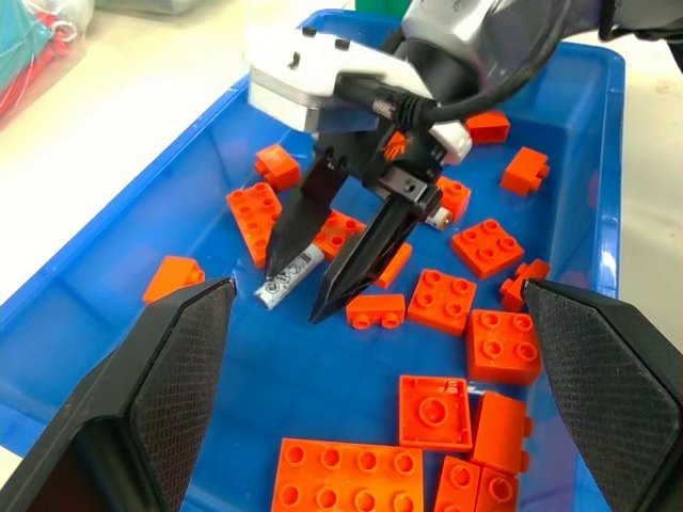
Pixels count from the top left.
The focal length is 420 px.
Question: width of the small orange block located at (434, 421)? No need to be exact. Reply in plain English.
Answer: Measured across, the small orange block located at (434, 421) comes to 3 centimetres.

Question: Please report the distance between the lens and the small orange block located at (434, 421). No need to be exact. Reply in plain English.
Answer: Seen from the camera, the small orange block located at (434, 421) lies at a depth of 18 centimetres.

